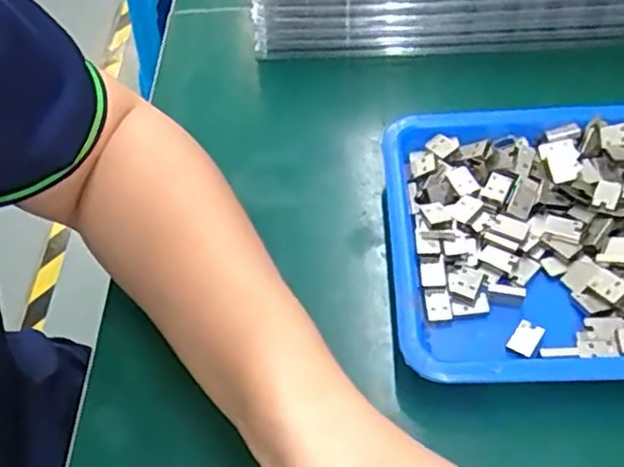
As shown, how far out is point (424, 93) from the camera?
495 mm

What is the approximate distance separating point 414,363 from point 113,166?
0.163 m

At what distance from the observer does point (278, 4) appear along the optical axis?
47.6cm

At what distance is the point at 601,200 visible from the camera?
35.8 centimetres

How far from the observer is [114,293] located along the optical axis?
340 mm

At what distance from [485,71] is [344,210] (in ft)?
0.568

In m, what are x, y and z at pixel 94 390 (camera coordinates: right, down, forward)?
(-0.103, 0.075, 0.320)

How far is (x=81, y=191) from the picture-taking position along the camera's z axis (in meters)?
0.333

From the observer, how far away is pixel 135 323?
0.331m

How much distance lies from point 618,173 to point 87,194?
0.280 metres

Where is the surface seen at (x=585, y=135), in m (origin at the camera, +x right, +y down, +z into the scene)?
(0.154, -0.054, 0.387)

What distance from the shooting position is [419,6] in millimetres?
462

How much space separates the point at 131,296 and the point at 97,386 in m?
0.046

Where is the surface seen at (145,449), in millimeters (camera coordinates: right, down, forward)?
(-76, 99, 307)

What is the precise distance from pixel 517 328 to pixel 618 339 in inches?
1.74

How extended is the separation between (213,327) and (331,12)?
29.8cm

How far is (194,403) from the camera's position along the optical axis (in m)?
0.318

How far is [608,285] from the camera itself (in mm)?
330
